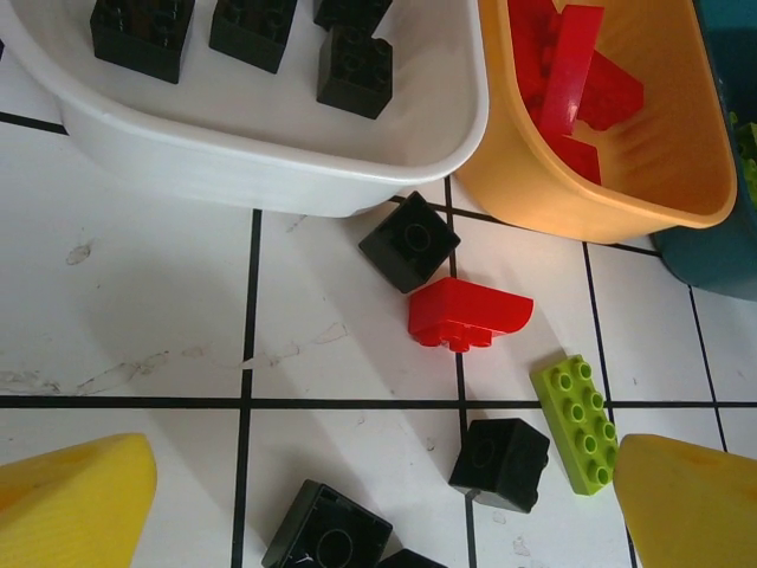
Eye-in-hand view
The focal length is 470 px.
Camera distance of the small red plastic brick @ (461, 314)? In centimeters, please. 19.4
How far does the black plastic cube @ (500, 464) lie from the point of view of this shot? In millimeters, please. 184
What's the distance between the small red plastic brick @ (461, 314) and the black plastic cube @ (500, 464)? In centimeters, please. 6.1
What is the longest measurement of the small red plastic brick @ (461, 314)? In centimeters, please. 5.0
